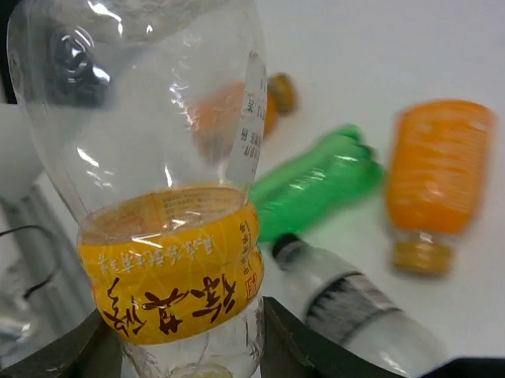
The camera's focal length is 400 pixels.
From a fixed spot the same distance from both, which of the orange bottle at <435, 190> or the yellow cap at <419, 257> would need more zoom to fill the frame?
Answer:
The yellow cap.
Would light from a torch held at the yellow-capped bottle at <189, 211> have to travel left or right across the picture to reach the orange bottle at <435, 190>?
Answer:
Right.
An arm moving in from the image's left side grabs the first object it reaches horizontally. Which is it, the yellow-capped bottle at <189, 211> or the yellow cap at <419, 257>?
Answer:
The yellow-capped bottle.
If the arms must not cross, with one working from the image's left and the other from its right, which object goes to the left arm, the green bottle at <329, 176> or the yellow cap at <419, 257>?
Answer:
The green bottle.
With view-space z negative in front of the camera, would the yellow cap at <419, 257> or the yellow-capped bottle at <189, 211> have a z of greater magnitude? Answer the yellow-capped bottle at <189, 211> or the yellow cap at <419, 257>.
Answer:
The yellow cap.
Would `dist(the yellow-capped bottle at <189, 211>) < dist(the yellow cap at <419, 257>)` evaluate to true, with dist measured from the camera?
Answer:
Yes.
